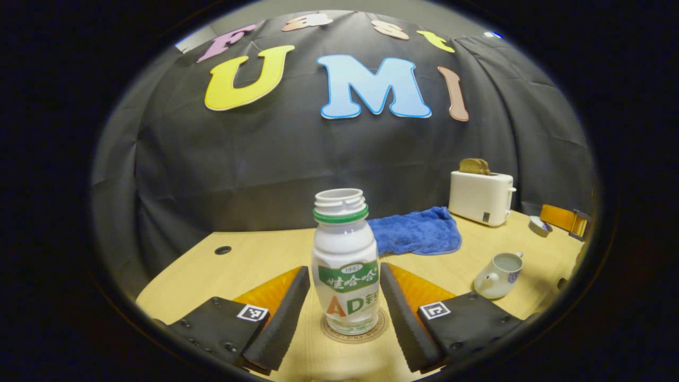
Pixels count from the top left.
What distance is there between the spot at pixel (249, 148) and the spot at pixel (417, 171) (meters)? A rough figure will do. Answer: Roughly 0.54 m
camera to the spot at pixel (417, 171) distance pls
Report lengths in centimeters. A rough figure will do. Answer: Roughly 52 cm
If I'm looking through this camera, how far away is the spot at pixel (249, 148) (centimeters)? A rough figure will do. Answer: Roughly 44 cm
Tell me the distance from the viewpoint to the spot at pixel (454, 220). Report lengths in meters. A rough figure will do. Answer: Roughly 0.40 m
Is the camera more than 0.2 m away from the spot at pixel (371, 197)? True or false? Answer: True
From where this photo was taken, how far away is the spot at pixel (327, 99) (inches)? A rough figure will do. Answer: Roughly 17 in
